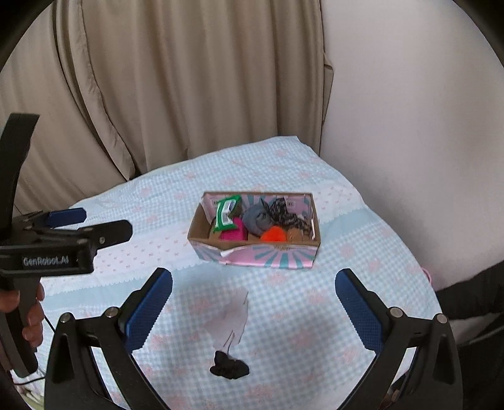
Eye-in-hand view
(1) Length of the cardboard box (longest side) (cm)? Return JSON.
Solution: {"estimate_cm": 31.2}
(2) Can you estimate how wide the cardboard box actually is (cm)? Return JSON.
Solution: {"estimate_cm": 19.9}
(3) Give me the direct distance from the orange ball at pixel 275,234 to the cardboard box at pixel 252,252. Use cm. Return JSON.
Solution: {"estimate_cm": 8.3}
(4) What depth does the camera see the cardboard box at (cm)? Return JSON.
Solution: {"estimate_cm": 44.1}
